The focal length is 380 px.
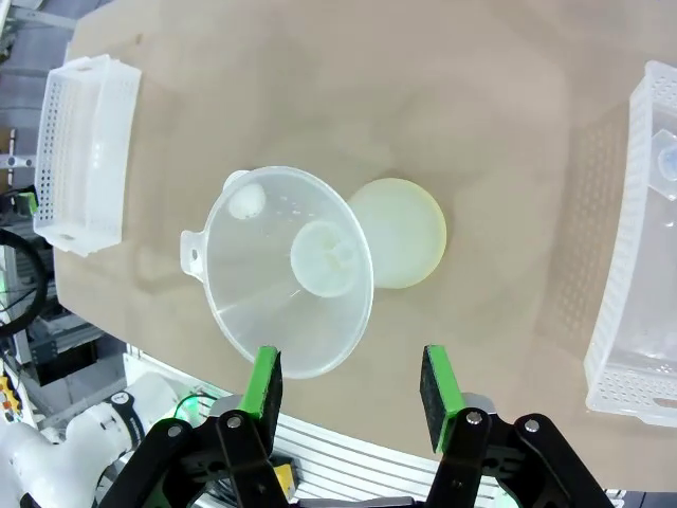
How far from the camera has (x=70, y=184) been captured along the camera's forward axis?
55.7 cm

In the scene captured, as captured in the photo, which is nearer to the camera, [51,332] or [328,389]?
[328,389]

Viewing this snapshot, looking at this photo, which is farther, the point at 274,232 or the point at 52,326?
the point at 52,326

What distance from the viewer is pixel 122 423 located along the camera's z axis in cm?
59.3

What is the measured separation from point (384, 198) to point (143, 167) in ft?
1.164

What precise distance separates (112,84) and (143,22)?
0.130 meters

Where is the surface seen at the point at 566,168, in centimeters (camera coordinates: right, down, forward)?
(20.6, -8.4, 30.3)

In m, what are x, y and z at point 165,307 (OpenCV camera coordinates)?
(-0.256, 0.068, 0.510)

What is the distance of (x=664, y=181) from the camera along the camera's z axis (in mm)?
265

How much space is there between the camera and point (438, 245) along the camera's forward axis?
1.142 feet

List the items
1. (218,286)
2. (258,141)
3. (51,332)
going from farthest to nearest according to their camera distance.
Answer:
1. (51,332)
2. (258,141)
3. (218,286)

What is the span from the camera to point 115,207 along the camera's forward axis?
501 millimetres

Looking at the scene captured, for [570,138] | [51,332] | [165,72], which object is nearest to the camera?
[570,138]

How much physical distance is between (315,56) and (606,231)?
0.343 metres

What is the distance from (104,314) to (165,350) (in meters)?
0.167

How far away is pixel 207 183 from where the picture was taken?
44.6 cm

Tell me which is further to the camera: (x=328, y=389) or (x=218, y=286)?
(x=328, y=389)

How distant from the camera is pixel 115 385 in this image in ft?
6.661

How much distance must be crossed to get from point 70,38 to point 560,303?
9.380ft

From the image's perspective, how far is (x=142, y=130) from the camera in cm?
47.7

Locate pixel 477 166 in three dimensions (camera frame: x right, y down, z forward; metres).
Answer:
(0.126, -0.087, 0.334)

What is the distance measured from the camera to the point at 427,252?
35.1cm

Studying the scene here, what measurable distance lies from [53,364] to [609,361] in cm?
258.1
